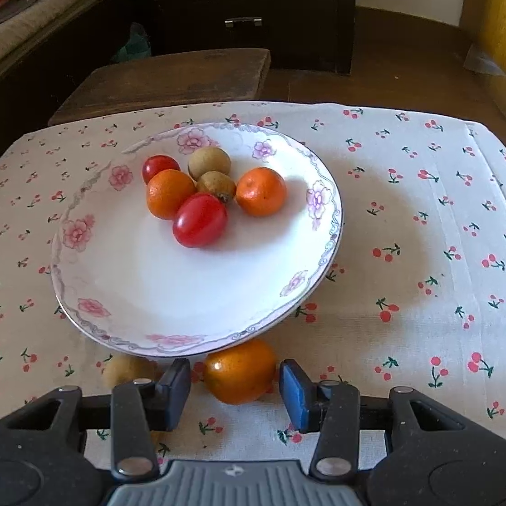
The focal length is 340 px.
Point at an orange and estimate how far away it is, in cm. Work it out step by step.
Pixel: (242, 372)
Endpoints: (206, 386), (275, 361)
Size in the image = sqrt((275 - 206)^2 + (386 - 361)^2) = 73 px
Real size: about 3.1 cm
Depth = focal length * real size / size in the image = 340 * 3.1 / 73 = 14.4 cm
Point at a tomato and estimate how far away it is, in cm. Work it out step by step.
Pixel: (198, 225)
Endpoints: (180, 244), (218, 200)
Size in the image = sqrt((218 - 180)^2 + (244 - 200)^2) = 58 px
Real size: about 3.5 cm
Depth = focal length * real size / size in the image = 340 * 3.5 / 58 = 20.5 cm
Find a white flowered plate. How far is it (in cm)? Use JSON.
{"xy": [143, 294], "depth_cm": 20.5}
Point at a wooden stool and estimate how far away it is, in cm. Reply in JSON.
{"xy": [229, 73], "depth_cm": 34.6}
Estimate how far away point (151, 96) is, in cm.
34.2
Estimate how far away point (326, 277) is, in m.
0.199
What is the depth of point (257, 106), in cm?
29.5
